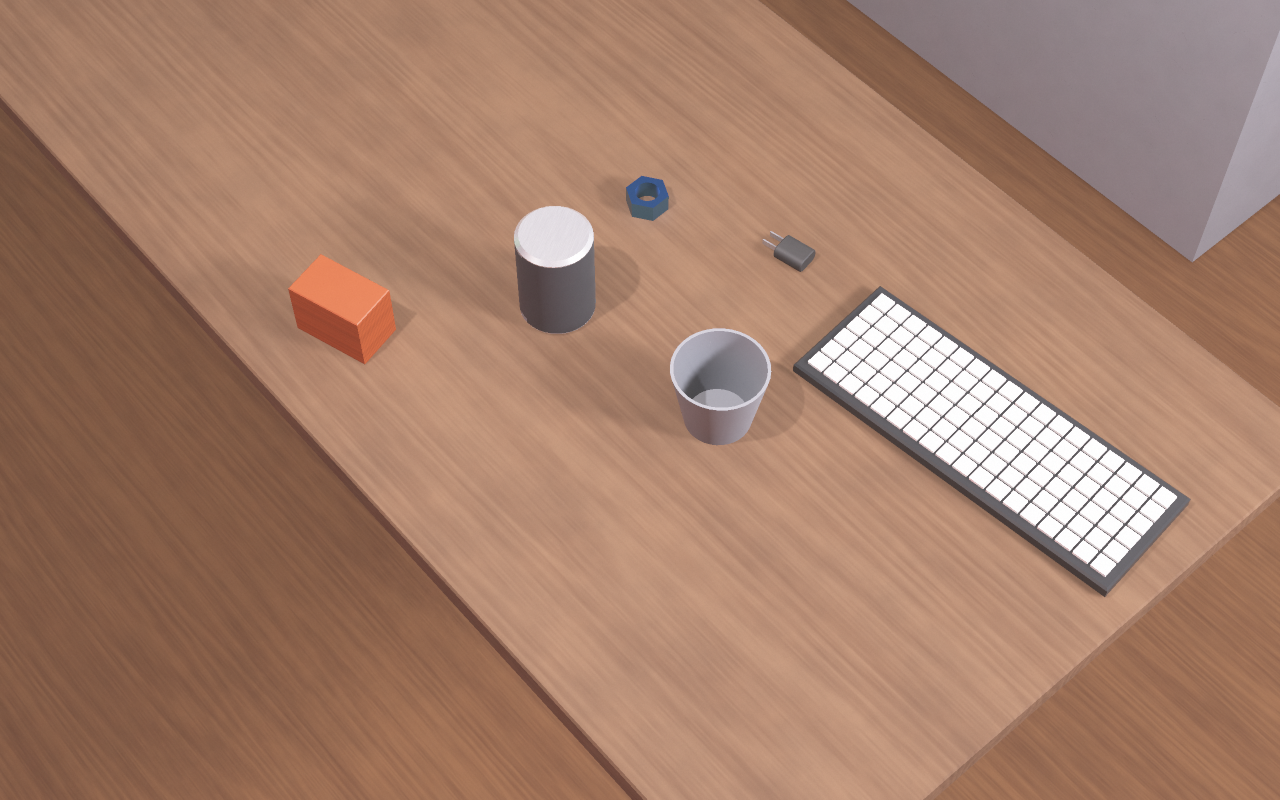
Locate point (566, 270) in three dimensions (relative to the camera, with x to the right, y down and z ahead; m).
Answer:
(-0.068, -0.119, 1.751)

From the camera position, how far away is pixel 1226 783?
243.2cm

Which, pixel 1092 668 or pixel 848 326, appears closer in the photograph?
pixel 848 326

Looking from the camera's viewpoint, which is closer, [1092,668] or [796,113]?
[796,113]

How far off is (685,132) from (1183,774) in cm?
109.8

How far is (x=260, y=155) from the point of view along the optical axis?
1.964 metres

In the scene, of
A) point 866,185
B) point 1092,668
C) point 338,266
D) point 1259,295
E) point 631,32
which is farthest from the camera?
point 1259,295

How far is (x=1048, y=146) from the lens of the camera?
3.035 meters

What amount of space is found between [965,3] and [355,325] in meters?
1.564

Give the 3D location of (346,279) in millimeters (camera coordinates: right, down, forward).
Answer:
(-276, -113, 1790)

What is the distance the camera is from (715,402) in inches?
70.13

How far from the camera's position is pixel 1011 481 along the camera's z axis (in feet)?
5.630

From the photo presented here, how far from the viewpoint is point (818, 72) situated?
2.032 meters

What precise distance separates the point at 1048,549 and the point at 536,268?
20.71 inches

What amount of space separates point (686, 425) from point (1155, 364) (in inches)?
17.89

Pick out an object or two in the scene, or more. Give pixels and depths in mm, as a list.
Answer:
- keyboard (993, 439): 1742 mm
- nut (647, 189): 1924 mm

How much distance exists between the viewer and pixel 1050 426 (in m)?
1.750

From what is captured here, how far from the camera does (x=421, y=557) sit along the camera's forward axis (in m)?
1.693
